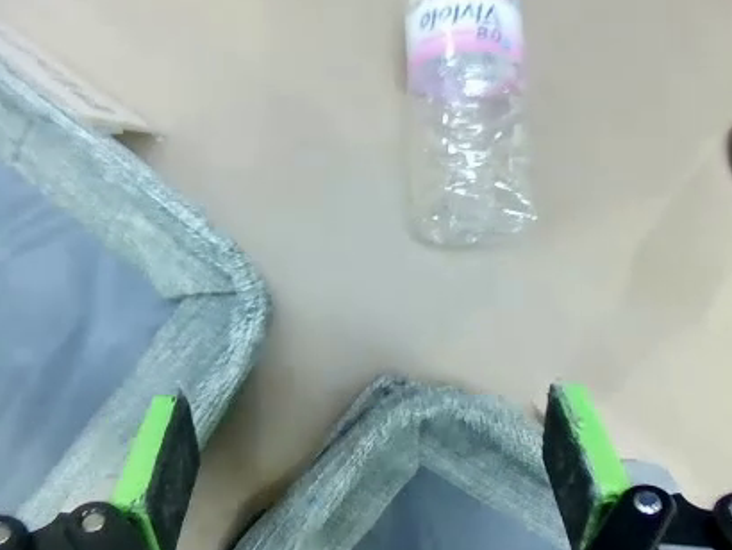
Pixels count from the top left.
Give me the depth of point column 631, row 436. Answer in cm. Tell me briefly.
From where the picture was taken, point column 631, row 436 is about 31.7 cm away.
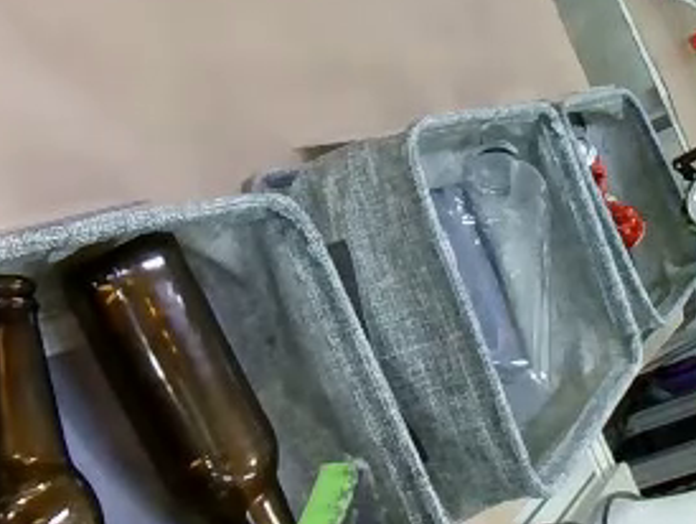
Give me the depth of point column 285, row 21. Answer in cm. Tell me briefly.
From where the picture was taken, point column 285, row 21 is about 62.9 cm away.
